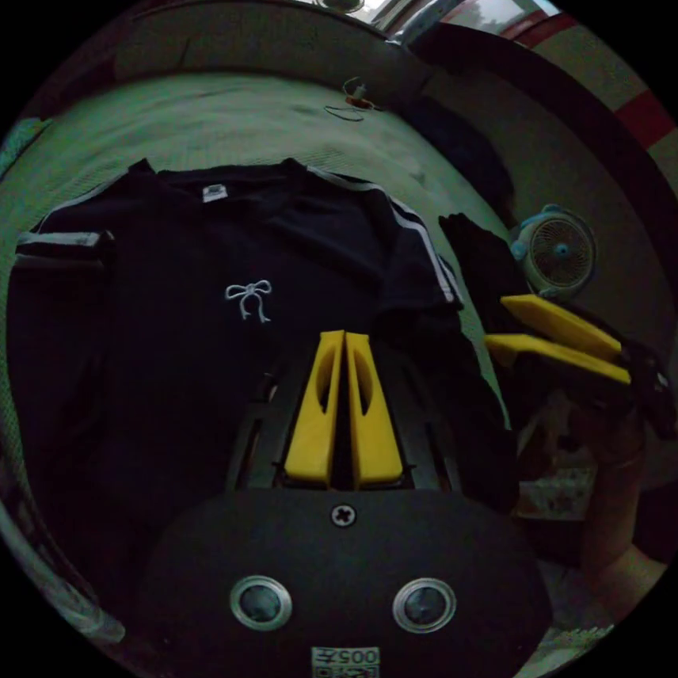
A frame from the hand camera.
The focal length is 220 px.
which farther pixel (498, 187) or pixel (203, 294): Pixel (498, 187)
pixel (190, 242) depth: 0.180 meters
sensor-to-pixel (455, 256) distance: 0.375 meters
point-to-point distance pixel (190, 242)–pixel (203, 294): 0.062 meters
direct distance pixel (260, 156)–pixel (455, 256): 0.383 meters
